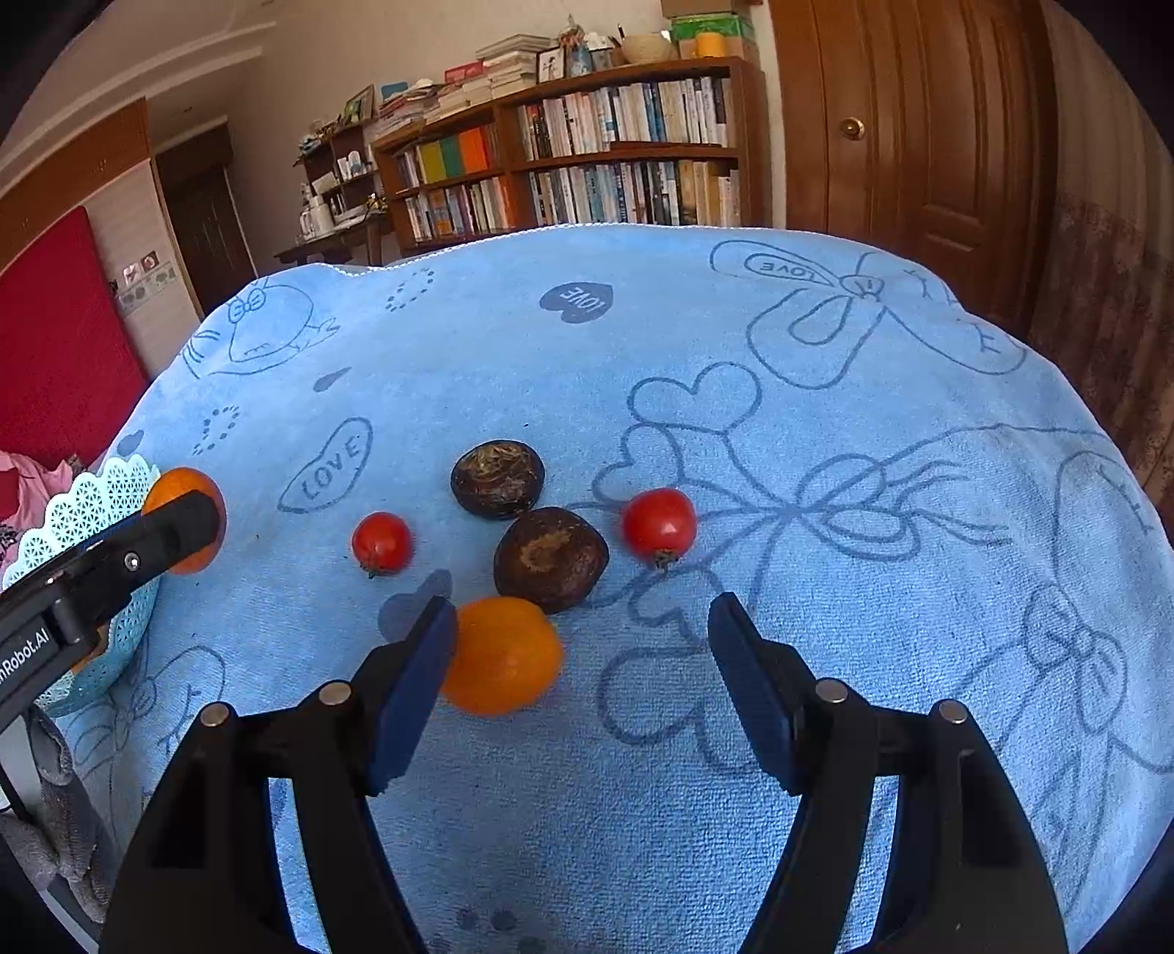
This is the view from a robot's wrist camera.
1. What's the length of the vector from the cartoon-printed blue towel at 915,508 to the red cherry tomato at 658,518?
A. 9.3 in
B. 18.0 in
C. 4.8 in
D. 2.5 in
C. 4.8 in
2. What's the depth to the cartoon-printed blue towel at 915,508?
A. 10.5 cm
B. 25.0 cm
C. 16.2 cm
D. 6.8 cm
C. 16.2 cm
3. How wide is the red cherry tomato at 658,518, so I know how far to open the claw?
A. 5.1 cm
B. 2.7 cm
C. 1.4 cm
B. 2.7 cm
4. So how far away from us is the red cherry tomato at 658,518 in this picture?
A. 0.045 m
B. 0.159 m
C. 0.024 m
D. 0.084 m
B. 0.159 m
